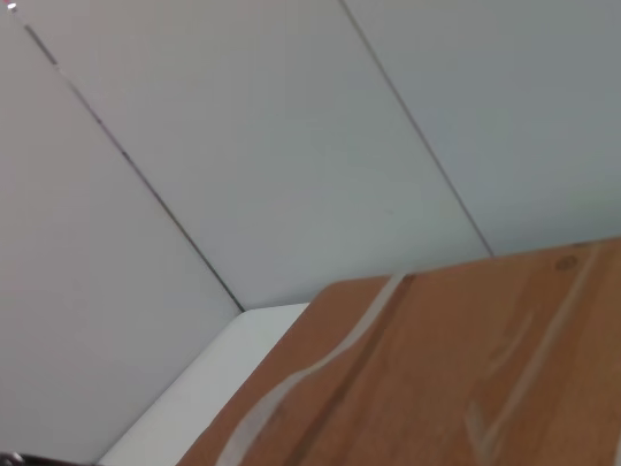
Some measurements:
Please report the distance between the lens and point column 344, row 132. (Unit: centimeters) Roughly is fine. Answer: It's roughly 76 centimeters from the lens.
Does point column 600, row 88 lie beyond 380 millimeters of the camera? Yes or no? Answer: yes
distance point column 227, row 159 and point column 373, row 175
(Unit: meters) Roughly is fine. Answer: Looks like 0.20 meters.
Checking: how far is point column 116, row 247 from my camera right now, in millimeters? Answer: The depth is 901 millimeters.
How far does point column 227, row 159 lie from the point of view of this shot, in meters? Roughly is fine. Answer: Roughly 0.86 meters.
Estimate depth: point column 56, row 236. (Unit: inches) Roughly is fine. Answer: 34 inches.
